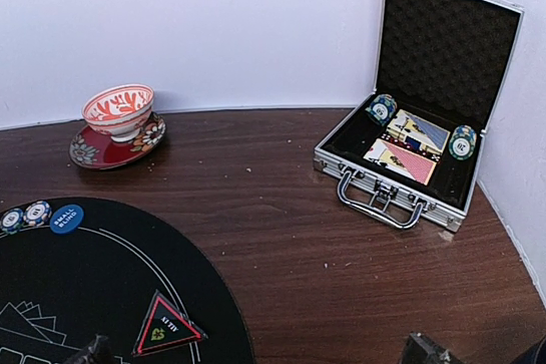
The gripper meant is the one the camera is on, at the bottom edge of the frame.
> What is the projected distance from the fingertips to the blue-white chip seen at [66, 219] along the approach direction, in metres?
0.266 m
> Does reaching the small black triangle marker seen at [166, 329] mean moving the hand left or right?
left
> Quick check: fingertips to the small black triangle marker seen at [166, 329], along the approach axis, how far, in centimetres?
13.9 cm
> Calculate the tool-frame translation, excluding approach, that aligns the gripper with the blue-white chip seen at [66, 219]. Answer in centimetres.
23.9 cm left, 10.9 cm down
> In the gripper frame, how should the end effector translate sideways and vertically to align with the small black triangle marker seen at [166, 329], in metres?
0.081 m left, 0.146 m down
